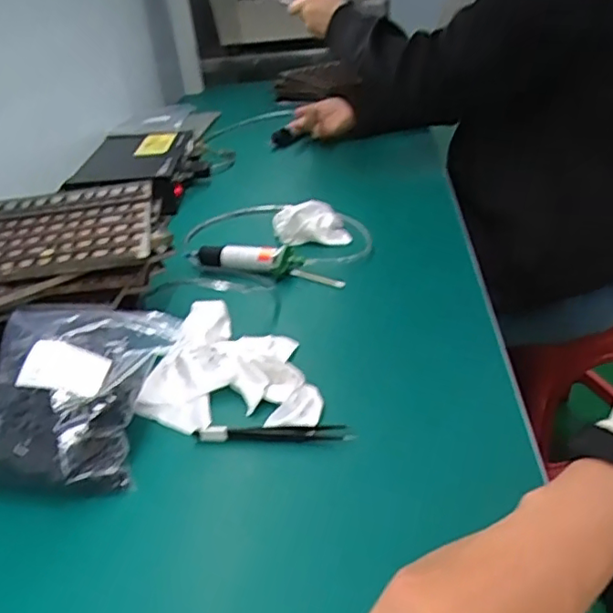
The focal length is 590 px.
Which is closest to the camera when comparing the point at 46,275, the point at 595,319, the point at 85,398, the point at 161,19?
the point at 85,398

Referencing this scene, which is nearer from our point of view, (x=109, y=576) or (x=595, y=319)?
(x=109, y=576)

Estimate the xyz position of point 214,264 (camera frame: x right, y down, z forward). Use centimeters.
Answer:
(-10.7, -5.0, 68.8)

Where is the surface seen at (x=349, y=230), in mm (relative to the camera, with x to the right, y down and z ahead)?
(56, -98, 757)

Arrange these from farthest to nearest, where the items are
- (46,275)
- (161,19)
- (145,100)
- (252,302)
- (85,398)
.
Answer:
1. (145,100)
2. (161,19)
3. (252,302)
4. (46,275)
5. (85,398)

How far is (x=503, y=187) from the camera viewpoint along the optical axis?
3.632ft

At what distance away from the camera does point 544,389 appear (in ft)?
3.331

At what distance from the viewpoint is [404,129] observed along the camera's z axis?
1.030m

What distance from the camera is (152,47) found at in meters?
1.492

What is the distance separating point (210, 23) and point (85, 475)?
1.652m

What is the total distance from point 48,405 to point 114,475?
0.070 m

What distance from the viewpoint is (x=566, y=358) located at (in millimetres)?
993

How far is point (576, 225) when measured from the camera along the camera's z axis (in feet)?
4.431

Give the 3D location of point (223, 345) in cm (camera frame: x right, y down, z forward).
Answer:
(-7.5, 3.5, 53.2)

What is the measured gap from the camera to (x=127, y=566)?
45.7 centimetres

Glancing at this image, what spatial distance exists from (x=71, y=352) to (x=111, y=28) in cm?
130.4

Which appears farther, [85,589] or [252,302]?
[252,302]

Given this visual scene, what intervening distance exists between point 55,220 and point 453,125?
0.642 m

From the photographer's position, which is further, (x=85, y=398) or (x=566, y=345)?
(x=566, y=345)

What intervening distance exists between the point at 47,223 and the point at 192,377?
0.228 metres

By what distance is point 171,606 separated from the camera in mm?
454

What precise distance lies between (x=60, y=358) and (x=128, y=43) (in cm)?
129.7

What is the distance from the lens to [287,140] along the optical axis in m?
1.063
